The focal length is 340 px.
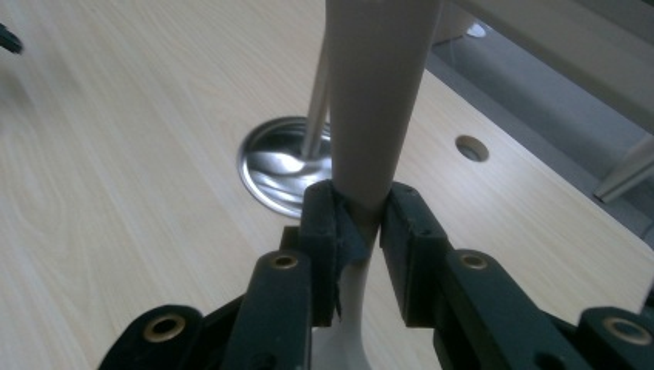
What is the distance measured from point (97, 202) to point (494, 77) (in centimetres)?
233.4

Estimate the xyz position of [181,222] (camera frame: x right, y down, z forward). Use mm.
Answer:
(-131, 34, 304)

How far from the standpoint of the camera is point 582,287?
14.46 inches

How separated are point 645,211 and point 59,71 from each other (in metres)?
2.287

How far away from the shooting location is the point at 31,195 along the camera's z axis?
0.947ft

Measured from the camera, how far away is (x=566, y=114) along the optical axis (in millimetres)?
2048

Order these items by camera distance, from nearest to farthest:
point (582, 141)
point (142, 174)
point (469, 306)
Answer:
point (469, 306) < point (142, 174) < point (582, 141)

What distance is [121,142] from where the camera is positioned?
13.37 inches

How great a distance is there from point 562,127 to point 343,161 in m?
2.358

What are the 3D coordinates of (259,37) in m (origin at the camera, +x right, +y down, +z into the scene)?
(-0.098, -0.222, 0.500)

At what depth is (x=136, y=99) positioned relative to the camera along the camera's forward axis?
37.8 cm

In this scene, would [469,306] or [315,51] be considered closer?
[469,306]

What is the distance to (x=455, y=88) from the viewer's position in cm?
194.8

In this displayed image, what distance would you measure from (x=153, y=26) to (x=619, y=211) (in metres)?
2.045

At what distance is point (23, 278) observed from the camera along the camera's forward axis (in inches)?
9.89

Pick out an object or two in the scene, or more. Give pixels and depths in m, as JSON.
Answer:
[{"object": "spatula", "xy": [374, 100], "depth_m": 0.071}]

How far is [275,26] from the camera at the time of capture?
525mm

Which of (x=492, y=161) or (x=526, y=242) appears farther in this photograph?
(x=492, y=161)
